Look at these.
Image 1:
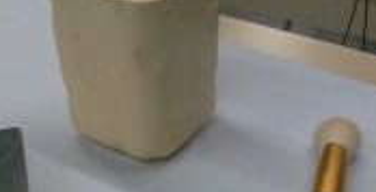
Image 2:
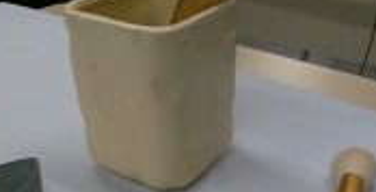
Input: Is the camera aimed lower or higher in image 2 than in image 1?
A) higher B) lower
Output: A) higher
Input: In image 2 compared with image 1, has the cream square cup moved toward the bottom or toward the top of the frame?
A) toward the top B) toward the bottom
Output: B) toward the bottom
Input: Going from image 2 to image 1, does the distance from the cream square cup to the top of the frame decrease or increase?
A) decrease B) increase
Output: A) decrease
